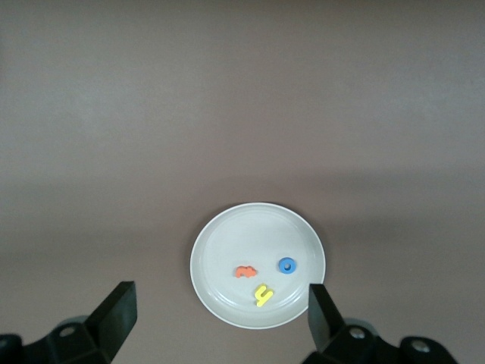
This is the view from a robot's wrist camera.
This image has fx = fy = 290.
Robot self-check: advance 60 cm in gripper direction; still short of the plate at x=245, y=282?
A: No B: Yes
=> A
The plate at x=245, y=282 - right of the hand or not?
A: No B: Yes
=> B
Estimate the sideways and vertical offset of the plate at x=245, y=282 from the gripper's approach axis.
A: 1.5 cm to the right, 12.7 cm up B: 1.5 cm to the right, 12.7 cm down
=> B
